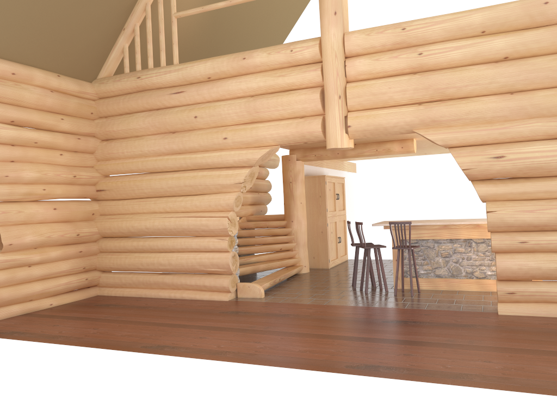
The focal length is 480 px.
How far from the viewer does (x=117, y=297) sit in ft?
31.6

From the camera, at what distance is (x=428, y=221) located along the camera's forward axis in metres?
9.24

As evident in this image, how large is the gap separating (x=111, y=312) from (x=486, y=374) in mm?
6024

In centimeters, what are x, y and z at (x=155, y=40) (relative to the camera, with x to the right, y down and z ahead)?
(-270, -372, 1063)

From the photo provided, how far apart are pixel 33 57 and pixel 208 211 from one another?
4144 mm

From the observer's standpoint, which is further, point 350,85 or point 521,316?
point 350,85

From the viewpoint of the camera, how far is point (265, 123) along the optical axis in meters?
8.49

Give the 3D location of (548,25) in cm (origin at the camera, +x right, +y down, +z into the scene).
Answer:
(383, -260, 685)

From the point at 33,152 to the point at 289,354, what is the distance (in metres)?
6.10

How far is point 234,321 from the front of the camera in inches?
283

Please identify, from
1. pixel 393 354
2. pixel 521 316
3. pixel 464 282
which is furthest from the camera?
pixel 464 282

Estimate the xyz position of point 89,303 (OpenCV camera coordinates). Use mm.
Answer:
(-3575, 1785, 9124)

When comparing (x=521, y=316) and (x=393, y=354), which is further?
(x=521, y=316)

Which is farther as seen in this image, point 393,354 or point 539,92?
point 539,92

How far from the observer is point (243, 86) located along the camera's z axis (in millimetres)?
8634

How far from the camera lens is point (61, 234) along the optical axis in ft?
29.8

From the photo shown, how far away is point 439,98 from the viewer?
7363 mm

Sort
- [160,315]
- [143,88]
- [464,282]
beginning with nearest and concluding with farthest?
[160,315], [464,282], [143,88]

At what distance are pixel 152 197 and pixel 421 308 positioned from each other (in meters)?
5.53

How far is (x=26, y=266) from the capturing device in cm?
856

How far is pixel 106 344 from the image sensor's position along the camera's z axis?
6.29m

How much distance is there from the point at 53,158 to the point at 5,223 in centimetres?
152

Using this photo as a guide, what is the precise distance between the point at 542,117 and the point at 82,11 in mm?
7892
